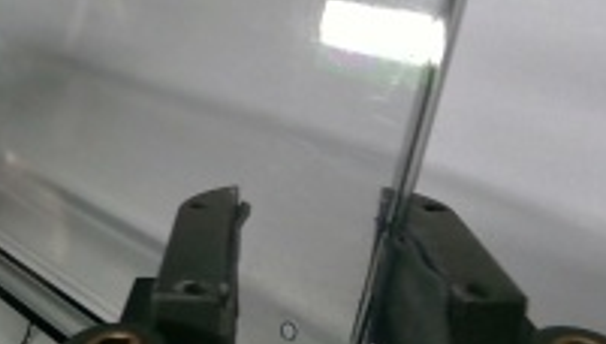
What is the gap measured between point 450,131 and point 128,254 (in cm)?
9.8

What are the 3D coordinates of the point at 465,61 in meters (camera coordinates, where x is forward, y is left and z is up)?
(0.182, -0.043, 0.030)

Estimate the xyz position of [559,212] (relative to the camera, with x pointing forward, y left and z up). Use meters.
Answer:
(0.151, -0.056, -0.009)

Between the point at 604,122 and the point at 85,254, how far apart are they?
14.8 centimetres

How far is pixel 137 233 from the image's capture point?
195 mm

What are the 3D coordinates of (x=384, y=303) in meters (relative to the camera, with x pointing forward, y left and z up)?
(0.092, -0.011, -0.018)

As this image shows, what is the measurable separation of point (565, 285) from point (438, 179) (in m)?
0.039

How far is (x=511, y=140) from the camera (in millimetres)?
164

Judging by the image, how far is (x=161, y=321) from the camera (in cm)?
7.1

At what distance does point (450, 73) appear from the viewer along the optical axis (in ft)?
0.598

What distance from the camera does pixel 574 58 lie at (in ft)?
0.556

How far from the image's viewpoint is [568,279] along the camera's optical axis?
14.2cm

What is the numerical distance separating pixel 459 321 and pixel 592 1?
0.438 ft

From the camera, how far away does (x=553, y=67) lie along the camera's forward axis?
171 mm

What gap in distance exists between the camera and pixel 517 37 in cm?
18.0

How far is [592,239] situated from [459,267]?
3.11 inches

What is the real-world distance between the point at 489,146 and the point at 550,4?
4.5cm

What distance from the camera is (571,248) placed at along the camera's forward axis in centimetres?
14.5
